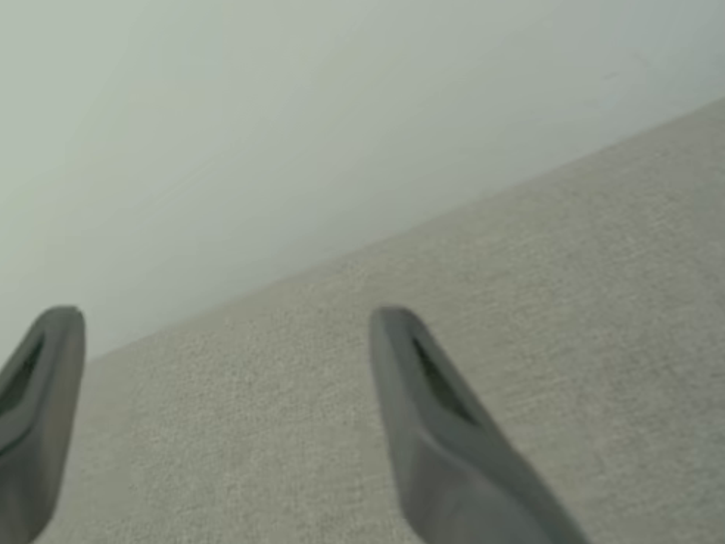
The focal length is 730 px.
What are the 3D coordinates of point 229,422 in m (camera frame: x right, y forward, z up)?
(-0.070, 0.370, -0.079)

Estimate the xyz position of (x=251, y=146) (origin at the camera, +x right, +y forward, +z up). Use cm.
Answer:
(-9.9, 62.8, 11.1)

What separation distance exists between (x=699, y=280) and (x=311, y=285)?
8.80 inches

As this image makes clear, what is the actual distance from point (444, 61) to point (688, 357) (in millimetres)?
372

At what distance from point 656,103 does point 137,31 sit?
16.61 inches

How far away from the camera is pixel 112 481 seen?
370 mm

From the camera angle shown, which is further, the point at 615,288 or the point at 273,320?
the point at 273,320

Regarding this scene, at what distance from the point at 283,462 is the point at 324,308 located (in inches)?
4.90

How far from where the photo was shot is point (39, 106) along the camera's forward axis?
1.972 feet

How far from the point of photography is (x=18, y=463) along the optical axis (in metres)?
0.075

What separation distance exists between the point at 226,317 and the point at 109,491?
15.9 cm

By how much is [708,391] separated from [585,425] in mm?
42

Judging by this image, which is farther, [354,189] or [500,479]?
[354,189]

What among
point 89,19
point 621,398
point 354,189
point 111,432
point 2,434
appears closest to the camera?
point 2,434

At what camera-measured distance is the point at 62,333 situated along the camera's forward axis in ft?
0.307

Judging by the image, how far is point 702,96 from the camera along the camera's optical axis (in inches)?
24.53

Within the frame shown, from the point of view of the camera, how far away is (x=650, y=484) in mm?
255

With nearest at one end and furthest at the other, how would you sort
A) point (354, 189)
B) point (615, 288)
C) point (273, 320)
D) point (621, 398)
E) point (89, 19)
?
point (621, 398), point (615, 288), point (273, 320), point (89, 19), point (354, 189)

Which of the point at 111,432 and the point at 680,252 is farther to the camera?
the point at 111,432

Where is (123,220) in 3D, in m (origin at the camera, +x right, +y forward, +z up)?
(-0.229, 0.662, 0.051)

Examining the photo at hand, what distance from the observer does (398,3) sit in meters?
0.575

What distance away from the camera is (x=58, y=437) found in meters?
0.085

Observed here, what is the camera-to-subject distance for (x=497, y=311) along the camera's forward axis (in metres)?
0.360
